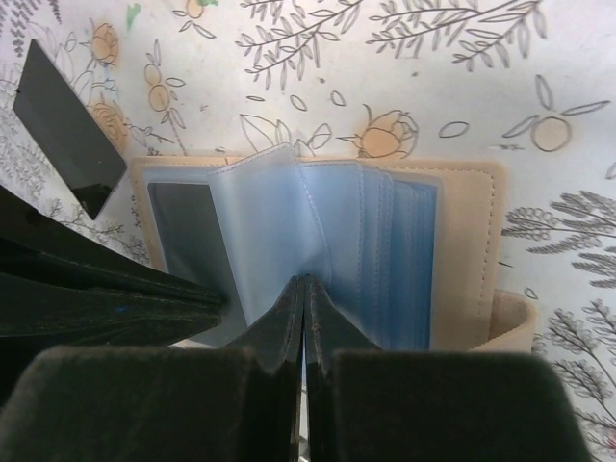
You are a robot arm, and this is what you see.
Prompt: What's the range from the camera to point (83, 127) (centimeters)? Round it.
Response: roughly 20 centimeters

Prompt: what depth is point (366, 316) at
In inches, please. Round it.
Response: roughly 6 inches

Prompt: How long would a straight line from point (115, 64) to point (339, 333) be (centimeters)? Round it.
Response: roughly 16 centimeters

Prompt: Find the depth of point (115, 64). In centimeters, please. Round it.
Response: roughly 17 centimeters

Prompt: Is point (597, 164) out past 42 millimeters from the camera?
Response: yes

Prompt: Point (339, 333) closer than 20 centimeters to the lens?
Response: yes

